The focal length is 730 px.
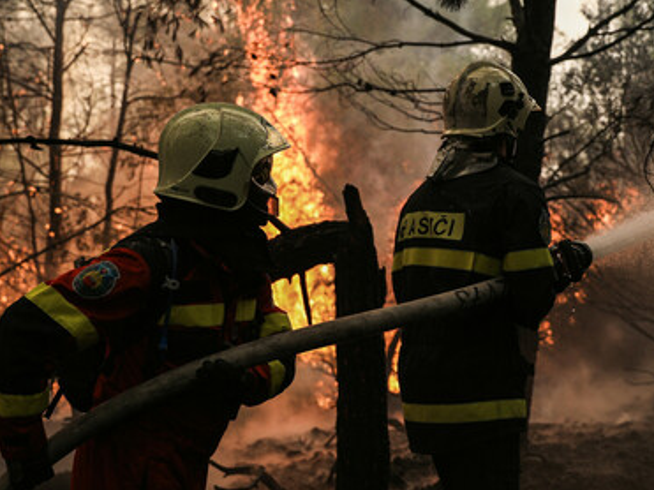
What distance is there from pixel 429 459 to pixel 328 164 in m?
13.5

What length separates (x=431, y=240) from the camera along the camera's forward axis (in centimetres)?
292

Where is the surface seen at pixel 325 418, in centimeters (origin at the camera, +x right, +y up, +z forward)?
(-2, -282, 1196)

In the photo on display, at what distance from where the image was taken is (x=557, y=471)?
5.33m

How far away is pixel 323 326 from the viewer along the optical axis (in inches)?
92.3

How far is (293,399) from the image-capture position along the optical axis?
42.4 feet

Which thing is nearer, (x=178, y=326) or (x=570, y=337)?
(x=178, y=326)

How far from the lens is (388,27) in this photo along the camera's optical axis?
76.7 ft

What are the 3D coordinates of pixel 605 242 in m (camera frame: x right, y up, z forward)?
(1.30, 0.01, 3.36)

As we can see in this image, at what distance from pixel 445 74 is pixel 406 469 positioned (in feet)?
67.5

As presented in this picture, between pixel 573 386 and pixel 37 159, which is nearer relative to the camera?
pixel 573 386

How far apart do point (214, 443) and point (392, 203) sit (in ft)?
54.8

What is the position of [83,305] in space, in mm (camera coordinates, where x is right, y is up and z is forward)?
(-662, -165, 2032)

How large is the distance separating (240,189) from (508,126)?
1.28m

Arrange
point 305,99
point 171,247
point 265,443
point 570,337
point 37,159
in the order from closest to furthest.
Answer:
1. point 171,247
2. point 265,443
3. point 570,337
4. point 37,159
5. point 305,99

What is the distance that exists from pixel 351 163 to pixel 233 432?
1013cm

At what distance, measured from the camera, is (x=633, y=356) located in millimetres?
11116

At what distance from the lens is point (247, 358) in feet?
7.26

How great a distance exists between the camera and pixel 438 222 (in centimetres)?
291

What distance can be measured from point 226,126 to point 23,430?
3.53ft

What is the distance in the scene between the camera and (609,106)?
26.5ft

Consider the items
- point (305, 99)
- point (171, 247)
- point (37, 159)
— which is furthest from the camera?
point (305, 99)

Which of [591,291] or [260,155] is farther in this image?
[591,291]
